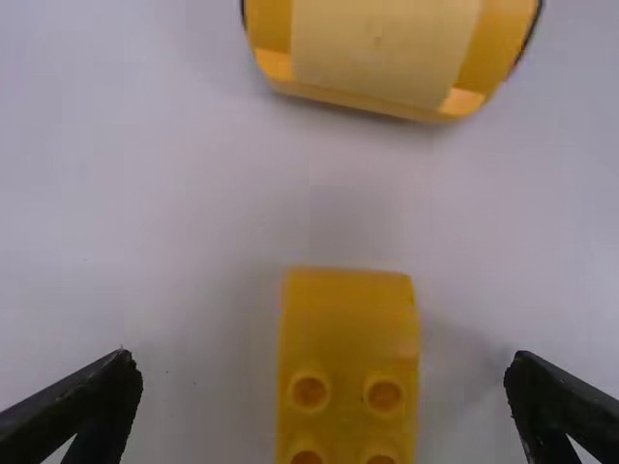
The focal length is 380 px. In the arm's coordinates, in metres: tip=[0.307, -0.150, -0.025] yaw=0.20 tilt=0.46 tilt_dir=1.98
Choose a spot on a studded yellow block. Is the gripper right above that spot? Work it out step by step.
Studded yellow block: pixel (349, 363)
Where the gripper would land: (319, 372)
Gap right in the picture: about 0.007 m
Gap up in the picture: about 0.007 m
Picture right, in the arm's axes = (cos(yaw), sin(yaw)) = (cos(0.20), sin(0.20)) = (0.980, 0.199)
Picture up, in the arm's axes = (-sin(yaw), cos(yaw)) = (-0.199, 0.980)
Move = gap right * picture right + gap up * picture up = 0.007 * (0.980, 0.199) + 0.007 * (-0.199, 0.980) = (0.005, 0.008) m
Target = tip + move = (0.307, -0.150) + (0.005, 0.008) = (0.312, -0.142) m
Length of the move = sqrt(0.005^2 + 0.008^2) = 0.009 m
Lined up (within 0.02 m)? 0.009 < 0.02, so yes
